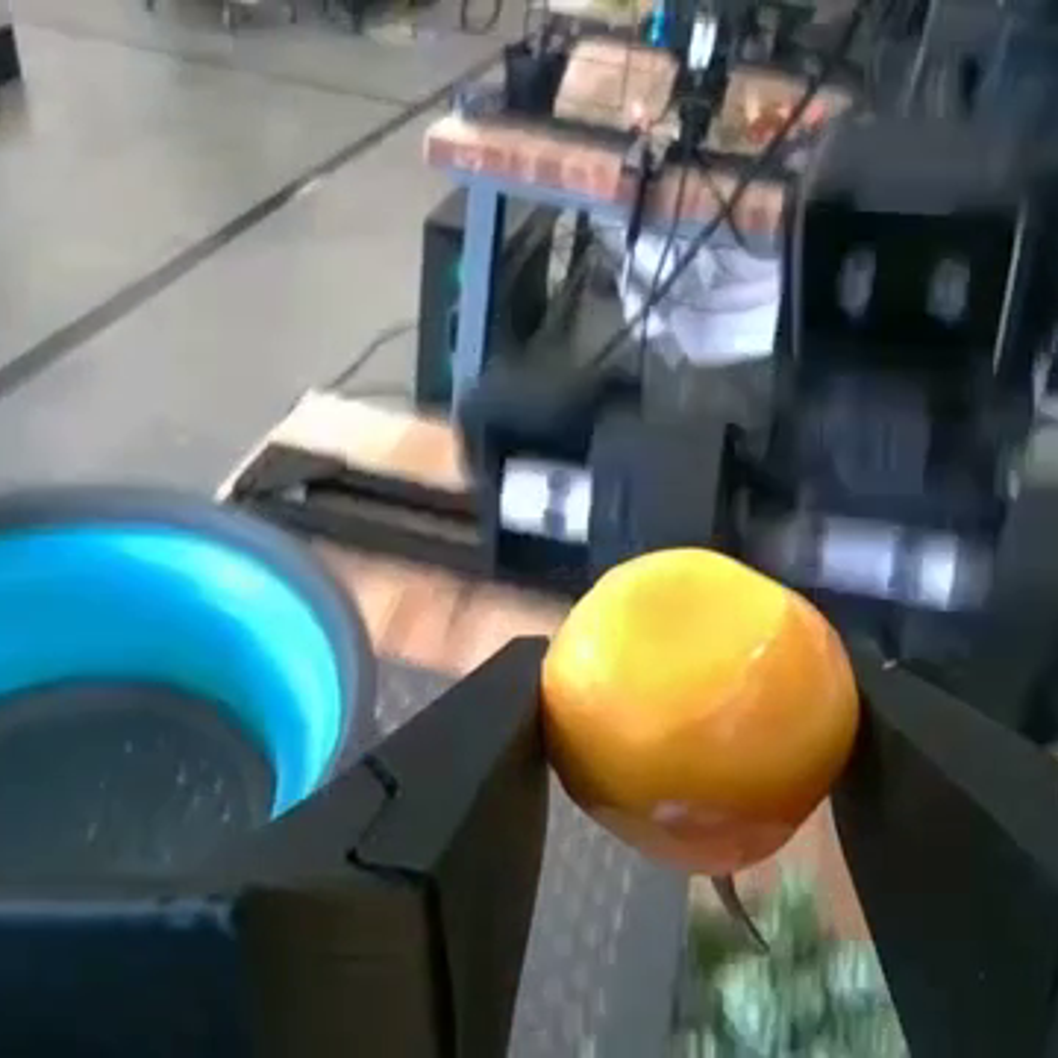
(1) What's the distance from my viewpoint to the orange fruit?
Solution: 8.6 centimeters
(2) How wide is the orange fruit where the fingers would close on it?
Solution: 3.0 centimeters
